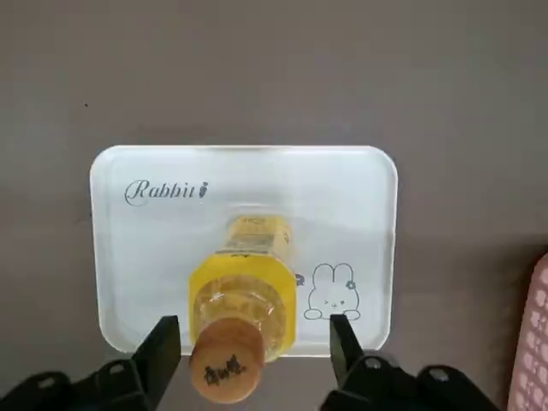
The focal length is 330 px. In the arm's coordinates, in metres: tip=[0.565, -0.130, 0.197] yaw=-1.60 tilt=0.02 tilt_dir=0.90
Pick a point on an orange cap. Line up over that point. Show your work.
Orange cap: pixel (227, 359)
Where the gripper would land: (256, 323)
Error right in the picture: about -0.010 m
Error up in the picture: about -0.002 m
Picture right, in the arm's axes = (cos(yaw), sin(yaw)) = (cos(-1.60), sin(-1.60)) = (-0.029, -1.000)
Picture up, in the arm's axes = (-sin(yaw), cos(yaw)) = (1.000, -0.029)
Move = error right * picture right + error up * picture up = -0.010 * (-0.029, -1.000) + (-0.002) * (1.000, -0.029) = (-0.002, 0.010) m
Goal = tip + move = (0.565, -0.130) + (-0.002, 0.010) = (0.563, -0.120) m
Length of the move = sqrt((-0.002)^2 + 0.010^2) = 0.010 m
Already lined up (within 0.02 m)? 0.010 < 0.02, so yes
